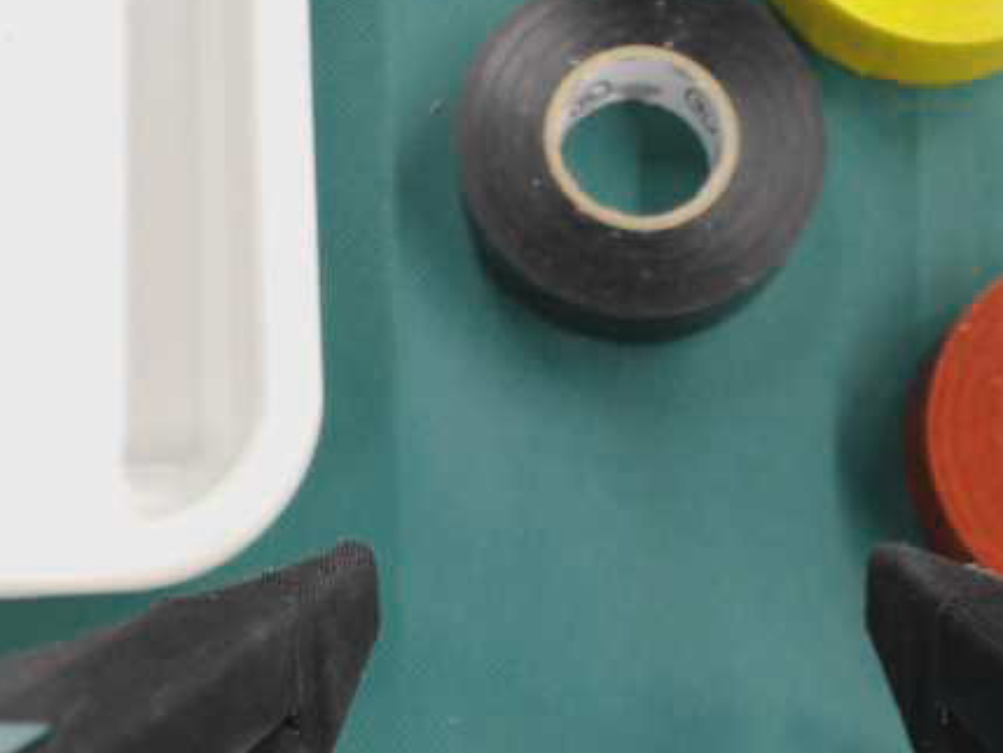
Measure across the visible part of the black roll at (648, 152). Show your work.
Actual size ~ 6.8 cm
Opposite edges: (461, 152), (824, 152)
Size in pixels = 824 - 461 = 363 px
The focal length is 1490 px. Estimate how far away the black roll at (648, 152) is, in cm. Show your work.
Distance = focal length * actual size / size in pixels = 1490 * 6.8 / 363 = 27.9 cm
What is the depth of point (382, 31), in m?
0.300
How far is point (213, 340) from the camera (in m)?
0.283
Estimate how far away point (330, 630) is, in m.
0.155
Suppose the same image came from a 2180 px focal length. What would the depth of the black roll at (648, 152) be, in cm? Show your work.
Distance = focal length * actual size / size in pixels = 2180 * 6.8 / 363 = 40.8 cm
